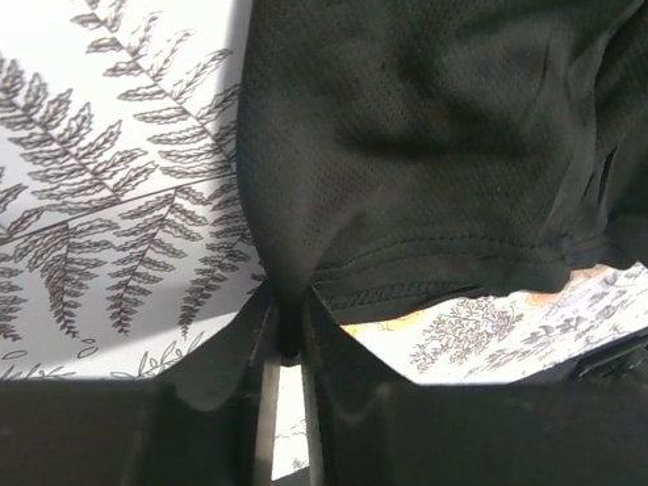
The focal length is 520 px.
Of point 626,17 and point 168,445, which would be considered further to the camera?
point 626,17

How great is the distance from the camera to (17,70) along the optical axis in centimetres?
7.8

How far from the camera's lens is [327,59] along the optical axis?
0.108 metres

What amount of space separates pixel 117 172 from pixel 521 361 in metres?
0.302

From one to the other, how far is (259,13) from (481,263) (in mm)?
128

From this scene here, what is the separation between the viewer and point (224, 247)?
129 mm

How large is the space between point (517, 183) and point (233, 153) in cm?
9.5

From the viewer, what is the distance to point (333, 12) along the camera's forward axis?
0.331 ft

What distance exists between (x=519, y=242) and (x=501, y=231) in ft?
0.039

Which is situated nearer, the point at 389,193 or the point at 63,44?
the point at 63,44

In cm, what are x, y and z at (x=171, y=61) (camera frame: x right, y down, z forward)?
(-2.7, -3.3, 9.0)

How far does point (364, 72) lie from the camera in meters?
0.116

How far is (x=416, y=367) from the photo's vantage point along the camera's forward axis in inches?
9.81

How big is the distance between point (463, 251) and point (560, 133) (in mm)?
51

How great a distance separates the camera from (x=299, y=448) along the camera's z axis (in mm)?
243

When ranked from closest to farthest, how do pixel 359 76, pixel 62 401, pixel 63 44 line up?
1. pixel 62 401
2. pixel 63 44
3. pixel 359 76

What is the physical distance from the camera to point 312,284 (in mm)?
150

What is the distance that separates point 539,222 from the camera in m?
0.179

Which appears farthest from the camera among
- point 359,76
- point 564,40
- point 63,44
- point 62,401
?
point 564,40

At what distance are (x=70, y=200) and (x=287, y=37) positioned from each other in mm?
53

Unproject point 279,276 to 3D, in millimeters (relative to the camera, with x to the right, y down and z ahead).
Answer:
(-12, 9, 140)

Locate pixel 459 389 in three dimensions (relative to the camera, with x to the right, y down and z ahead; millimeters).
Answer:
(9, 9, 34)

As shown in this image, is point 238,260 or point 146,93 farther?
point 238,260
